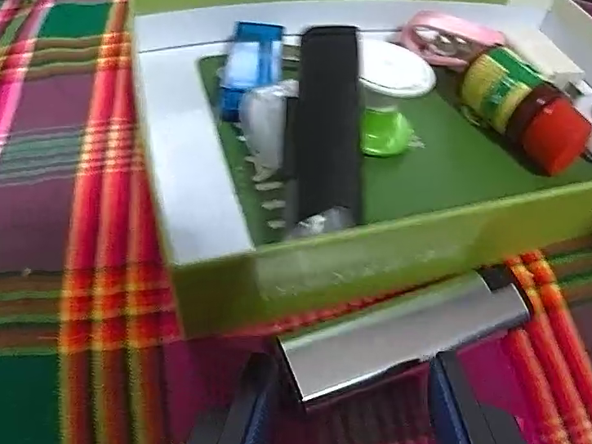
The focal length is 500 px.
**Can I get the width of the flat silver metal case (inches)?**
0.7 inches.

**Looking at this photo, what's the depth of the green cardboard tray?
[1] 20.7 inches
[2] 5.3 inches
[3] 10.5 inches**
[2] 5.3 inches

